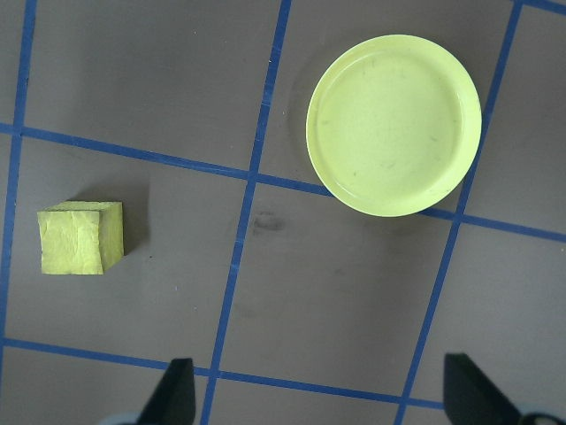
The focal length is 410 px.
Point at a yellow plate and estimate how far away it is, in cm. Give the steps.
Position in the image: (394, 125)
Endpoints: (393, 34), (393, 216)
Size in pixels = 216 - 34 = 182 px
True size ≈ 18.5 cm
Depth = focal length × true size / size in pixels = 410 × 18.5 / 182 = 41.7 cm
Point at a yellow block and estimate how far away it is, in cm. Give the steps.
Position in the image: (80, 238)
Endpoints: (40, 238), (124, 238)
Size in pixels = 124 - 40 = 84 px
True size ≈ 8.0 cm
Depth = focal length × true size / size in pixels = 410 × 8.0 / 84 = 39.0 cm
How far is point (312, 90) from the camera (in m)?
0.426
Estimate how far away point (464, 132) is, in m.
0.436
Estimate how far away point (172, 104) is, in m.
0.420
